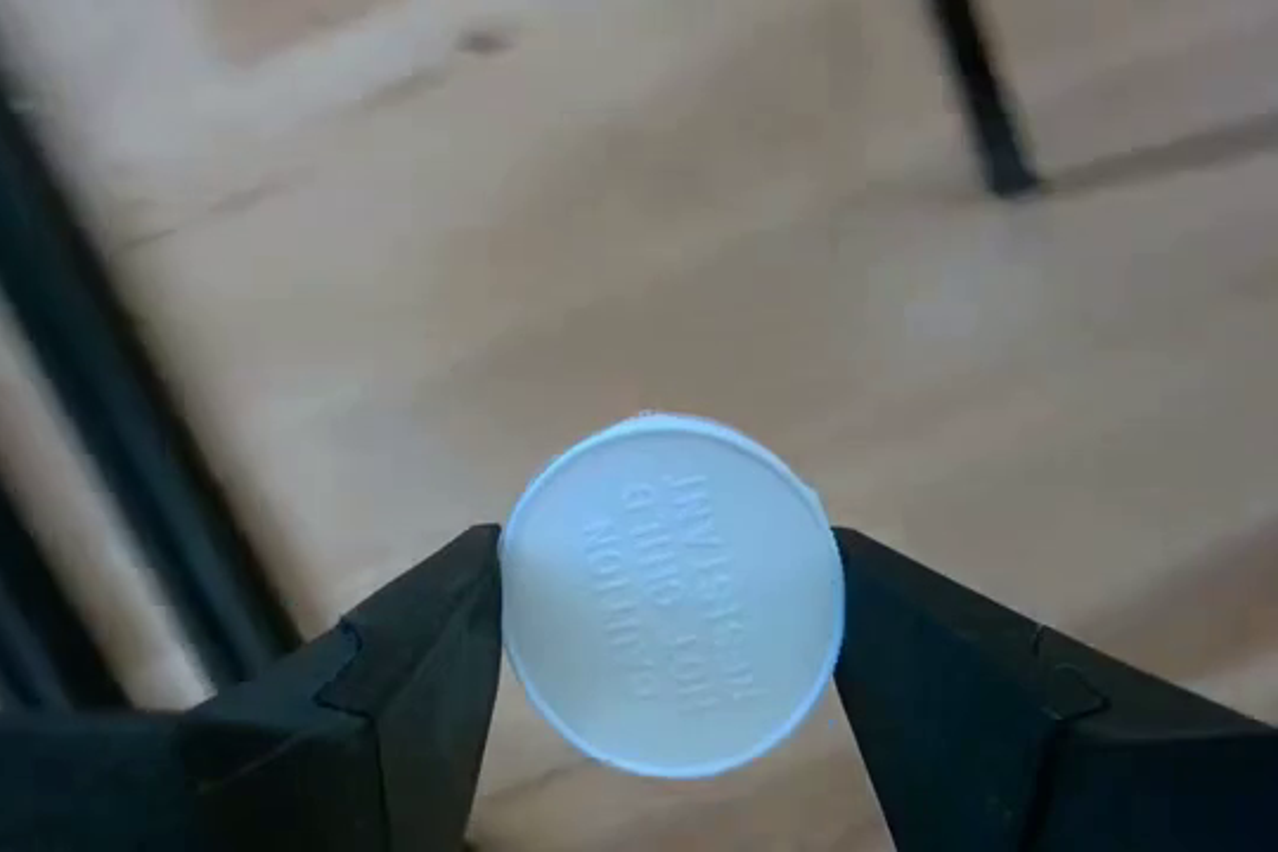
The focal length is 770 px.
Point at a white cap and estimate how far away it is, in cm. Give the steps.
Pixel: (673, 569)
Edge pixels: (544, 470), (797, 723)
Span in pixels = sqrt((797 - 544)^2 + (723 - 470)^2) = 358 px
Physical span ≈ 4.6 cm
Depth = focal length * physical span / span in pixels = 770 * 4.6 / 358 = 9.9 cm
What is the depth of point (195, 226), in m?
0.21
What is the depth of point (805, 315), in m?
0.22
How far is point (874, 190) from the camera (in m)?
0.22
